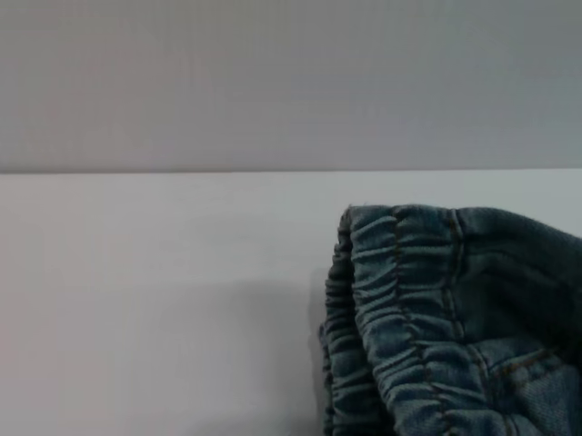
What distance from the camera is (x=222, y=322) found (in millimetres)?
286

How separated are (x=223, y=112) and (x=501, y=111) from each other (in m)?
0.169

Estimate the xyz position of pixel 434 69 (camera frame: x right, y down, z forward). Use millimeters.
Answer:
(84, -85, 313)

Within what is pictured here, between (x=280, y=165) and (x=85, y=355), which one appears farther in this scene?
(x=280, y=165)

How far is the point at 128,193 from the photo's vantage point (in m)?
0.345

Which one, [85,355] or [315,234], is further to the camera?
[315,234]

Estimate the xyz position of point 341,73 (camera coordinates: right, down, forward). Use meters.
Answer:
(0.032, -0.082, 0.310)

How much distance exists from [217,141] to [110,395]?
0.160 m

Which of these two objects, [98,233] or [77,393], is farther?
[98,233]

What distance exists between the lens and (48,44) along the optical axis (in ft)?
0.936

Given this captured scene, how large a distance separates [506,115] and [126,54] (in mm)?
226

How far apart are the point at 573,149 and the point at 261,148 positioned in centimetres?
20.6

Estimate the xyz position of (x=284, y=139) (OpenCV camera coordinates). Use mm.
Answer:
(0, -51, 345)

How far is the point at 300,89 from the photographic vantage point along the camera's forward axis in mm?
316

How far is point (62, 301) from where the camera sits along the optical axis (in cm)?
29.0

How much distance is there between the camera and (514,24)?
11.62 inches

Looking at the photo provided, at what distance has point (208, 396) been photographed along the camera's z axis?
0.258m

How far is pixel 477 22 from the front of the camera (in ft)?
0.959

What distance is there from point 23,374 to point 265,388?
0.372ft

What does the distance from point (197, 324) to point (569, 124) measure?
26.1 cm

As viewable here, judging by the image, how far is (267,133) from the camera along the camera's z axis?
1.117 ft
